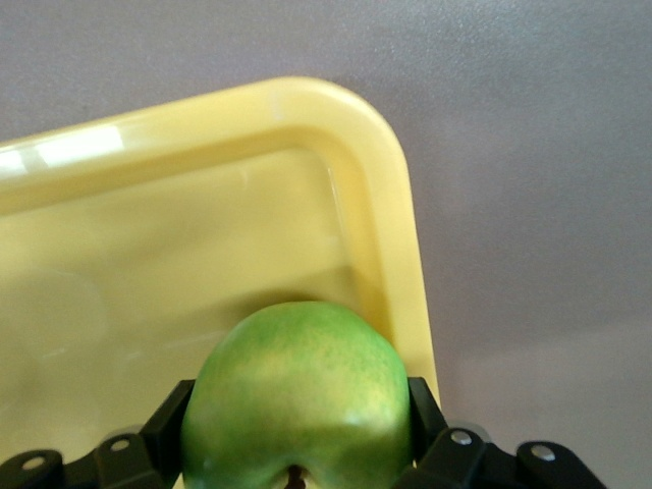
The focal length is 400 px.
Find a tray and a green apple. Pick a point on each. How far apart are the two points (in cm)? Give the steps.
Tray: at (392, 204), depth ≈ 13.3 cm
Green apple: at (295, 381), depth ≈ 11.1 cm
Offset across the image ≈ 6.1 cm
Depth offset = 13.3 - 11.1 = 2.2 cm
Total distance = √(offset across the image² + depth offset²) = √(6.1² + 2.2²) = 6.5 cm
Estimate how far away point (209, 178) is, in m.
0.15
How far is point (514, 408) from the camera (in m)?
0.21
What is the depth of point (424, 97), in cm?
15.0
